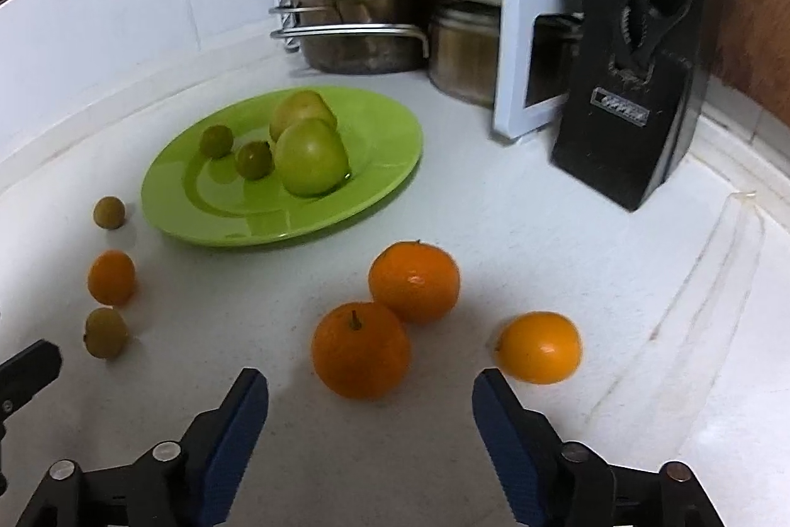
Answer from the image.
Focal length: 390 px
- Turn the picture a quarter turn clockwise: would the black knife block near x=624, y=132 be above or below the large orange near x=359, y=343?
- below
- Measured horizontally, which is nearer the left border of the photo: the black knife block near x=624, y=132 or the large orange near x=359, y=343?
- the large orange
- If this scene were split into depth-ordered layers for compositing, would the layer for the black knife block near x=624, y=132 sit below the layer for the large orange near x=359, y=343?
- yes
